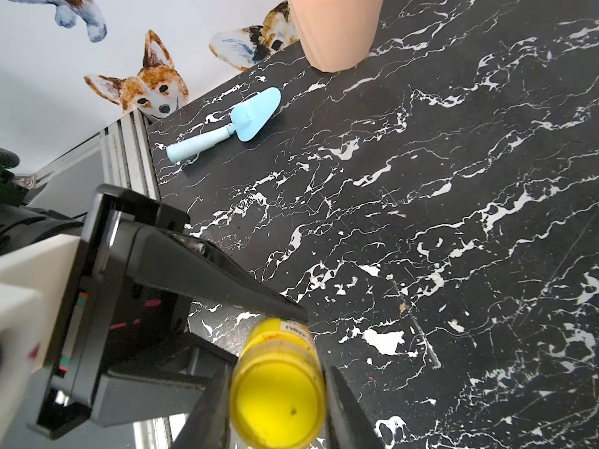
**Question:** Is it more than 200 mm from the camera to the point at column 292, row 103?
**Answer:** yes

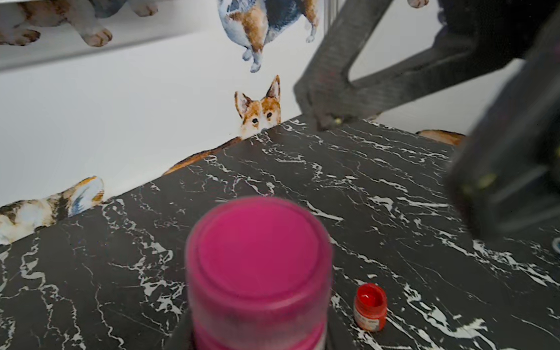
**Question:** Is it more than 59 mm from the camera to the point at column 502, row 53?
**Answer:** yes

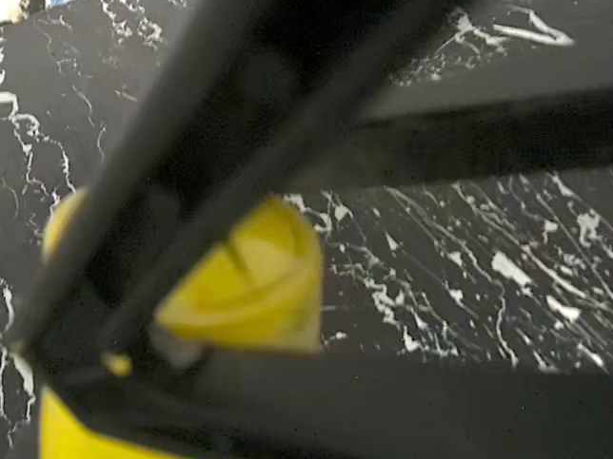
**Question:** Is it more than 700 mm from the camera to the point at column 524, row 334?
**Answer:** no

